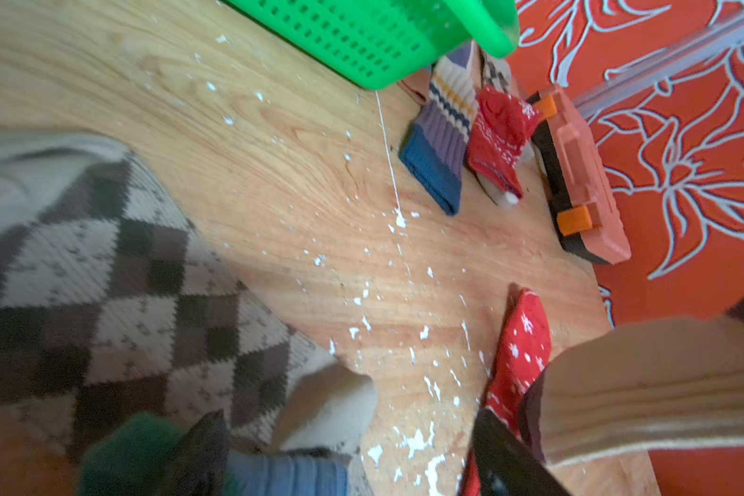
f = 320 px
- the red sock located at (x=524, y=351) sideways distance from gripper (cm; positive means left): -15.9
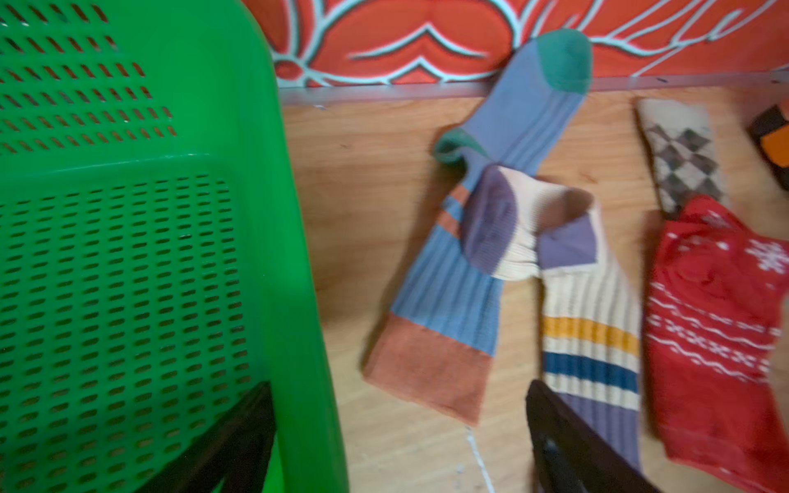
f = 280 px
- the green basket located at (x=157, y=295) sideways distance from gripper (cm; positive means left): 12.5
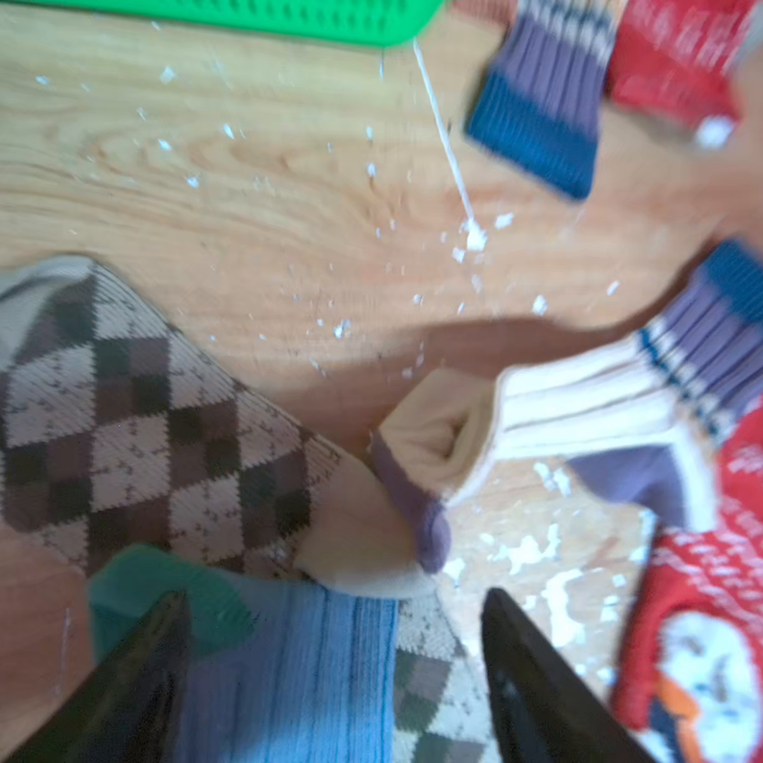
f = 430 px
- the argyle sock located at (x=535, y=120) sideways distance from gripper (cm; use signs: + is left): -10.7
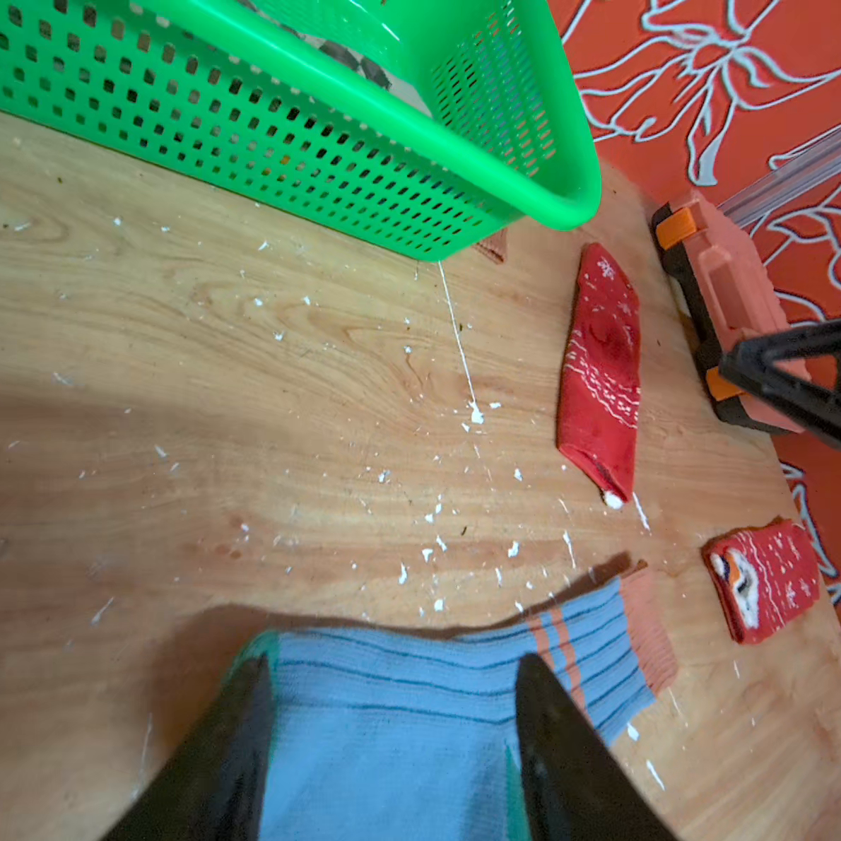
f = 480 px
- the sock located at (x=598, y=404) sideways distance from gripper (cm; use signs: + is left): -15.9
